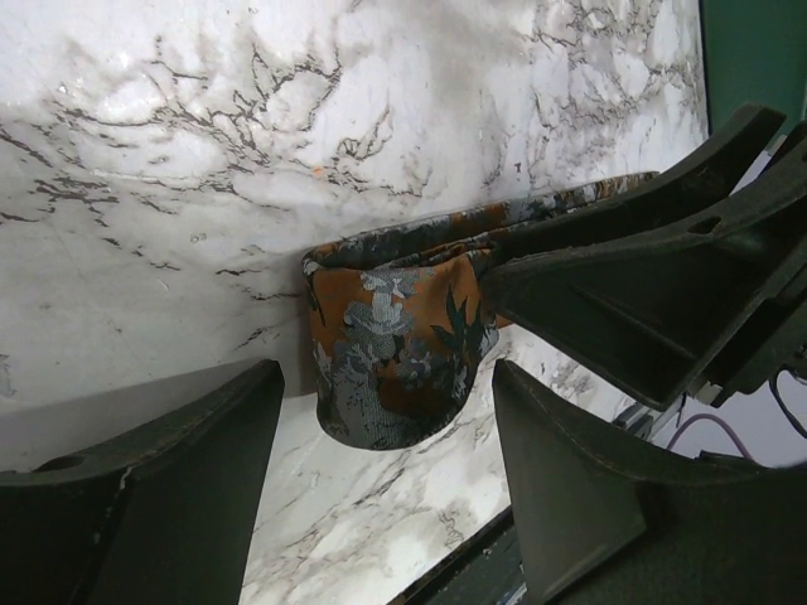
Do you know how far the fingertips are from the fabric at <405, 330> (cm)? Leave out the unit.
2

